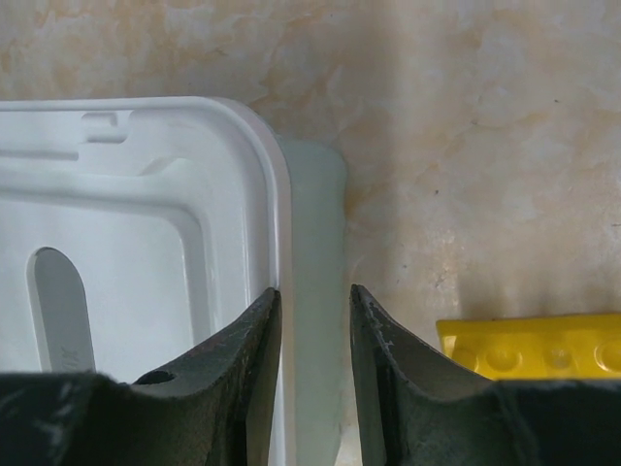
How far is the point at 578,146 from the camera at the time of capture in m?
0.22

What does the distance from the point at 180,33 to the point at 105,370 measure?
0.24 metres

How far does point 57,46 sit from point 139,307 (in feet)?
1.00

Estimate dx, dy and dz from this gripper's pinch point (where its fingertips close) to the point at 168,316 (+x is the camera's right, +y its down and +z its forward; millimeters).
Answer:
(-57, 11, 16)

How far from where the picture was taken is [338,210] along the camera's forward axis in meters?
0.28

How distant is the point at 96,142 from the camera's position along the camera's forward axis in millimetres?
161

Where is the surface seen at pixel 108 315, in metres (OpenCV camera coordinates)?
(-0.084, 0.034, 0.177)

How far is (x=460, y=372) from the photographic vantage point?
0.248 ft

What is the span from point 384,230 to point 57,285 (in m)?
0.19

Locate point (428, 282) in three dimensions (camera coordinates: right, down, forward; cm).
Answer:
(7.9, 3.3, 27.8)

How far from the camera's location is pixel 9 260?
7.72 inches

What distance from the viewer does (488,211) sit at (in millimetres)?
252

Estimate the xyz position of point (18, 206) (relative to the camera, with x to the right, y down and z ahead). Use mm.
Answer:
(-125, -11, 184)

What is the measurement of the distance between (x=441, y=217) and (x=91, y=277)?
7.75 inches

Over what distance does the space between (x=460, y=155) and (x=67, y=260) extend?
0.704 ft

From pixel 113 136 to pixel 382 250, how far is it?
0.18 meters

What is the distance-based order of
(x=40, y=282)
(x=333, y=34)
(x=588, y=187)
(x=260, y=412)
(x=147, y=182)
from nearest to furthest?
(x=260, y=412) → (x=147, y=182) → (x=40, y=282) → (x=588, y=187) → (x=333, y=34)

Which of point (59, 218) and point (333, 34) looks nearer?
point (59, 218)

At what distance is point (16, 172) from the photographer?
18.5 centimetres

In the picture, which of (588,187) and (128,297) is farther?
(588,187)

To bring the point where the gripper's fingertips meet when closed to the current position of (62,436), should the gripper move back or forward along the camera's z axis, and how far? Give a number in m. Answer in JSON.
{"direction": "back", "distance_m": 0.118}

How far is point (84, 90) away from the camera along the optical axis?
14.18 inches

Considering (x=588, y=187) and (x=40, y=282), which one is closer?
(x=40, y=282)

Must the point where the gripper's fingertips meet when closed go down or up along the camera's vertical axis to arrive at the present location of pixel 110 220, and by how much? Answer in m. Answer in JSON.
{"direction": "up", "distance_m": 0.026}

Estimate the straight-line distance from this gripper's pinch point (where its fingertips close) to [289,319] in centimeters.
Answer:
2.2

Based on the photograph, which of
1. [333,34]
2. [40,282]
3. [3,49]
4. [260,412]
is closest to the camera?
[260,412]

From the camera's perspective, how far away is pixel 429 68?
24.7 cm
